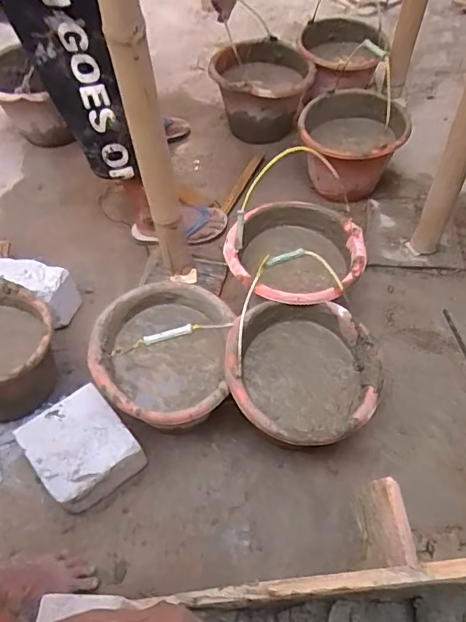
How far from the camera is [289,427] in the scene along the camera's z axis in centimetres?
89.7

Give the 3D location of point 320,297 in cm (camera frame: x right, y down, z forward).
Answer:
(17.7, -2.5, 102.3)

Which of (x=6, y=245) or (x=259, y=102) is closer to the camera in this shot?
(x=6, y=245)

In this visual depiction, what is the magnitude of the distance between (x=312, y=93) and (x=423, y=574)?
5.112 feet

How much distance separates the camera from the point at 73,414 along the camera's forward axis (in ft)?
3.27

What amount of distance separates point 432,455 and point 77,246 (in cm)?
108.7

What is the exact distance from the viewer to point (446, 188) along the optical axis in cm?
124.0

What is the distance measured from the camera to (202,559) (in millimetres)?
921

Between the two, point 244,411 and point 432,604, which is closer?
point 432,604

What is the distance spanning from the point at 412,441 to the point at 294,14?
7.224ft

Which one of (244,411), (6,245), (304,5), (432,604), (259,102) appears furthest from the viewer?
(304,5)

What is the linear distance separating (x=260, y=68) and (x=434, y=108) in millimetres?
639

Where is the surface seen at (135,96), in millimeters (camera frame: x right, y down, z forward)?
(-177, -385, 964)

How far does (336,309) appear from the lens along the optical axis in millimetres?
1013

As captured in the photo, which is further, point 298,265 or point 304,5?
point 304,5

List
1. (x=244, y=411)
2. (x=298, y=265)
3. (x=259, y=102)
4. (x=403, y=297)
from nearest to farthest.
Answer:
1. (x=244, y=411)
2. (x=298, y=265)
3. (x=403, y=297)
4. (x=259, y=102)

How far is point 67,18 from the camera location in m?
1.07

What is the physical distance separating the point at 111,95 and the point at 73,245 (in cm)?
47.4

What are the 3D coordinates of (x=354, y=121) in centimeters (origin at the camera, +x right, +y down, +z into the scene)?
(35.0, -54.1, 151.2)

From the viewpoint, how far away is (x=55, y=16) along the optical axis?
1.07 m

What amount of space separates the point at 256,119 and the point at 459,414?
1091 mm

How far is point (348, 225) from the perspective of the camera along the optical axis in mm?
1151

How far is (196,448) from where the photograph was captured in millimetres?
1056
